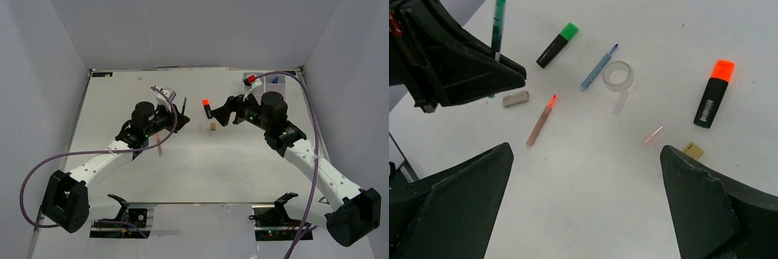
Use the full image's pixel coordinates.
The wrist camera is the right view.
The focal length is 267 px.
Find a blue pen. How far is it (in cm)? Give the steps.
Pixel: (600, 67)
Edge pixels: (581, 89), (617, 44)
Size in the image = √((617 - 581)² + (89 - 44)²) = 58 px
Actual size ≈ 10.8 cm
Depth = focal length × actual size / size in the image = 267 × 10.8 / 58 = 49.7 cm
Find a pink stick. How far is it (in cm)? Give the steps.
Pixel: (541, 121)
Edge pixels: (527, 146), (555, 95)
Size in the image = √((555 - 527)² + (146 - 95)²) = 58 px
Actual size ≈ 10.6 cm
Depth = focal length × actual size / size in the image = 267 × 10.6 / 58 = 48.8 cm
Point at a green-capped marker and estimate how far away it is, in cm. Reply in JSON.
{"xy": [557, 45], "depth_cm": 52.3}
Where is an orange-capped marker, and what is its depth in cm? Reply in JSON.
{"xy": [712, 94], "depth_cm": 38.1}
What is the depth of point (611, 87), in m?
0.45
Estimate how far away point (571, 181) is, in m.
0.42
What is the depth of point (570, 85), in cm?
49.2
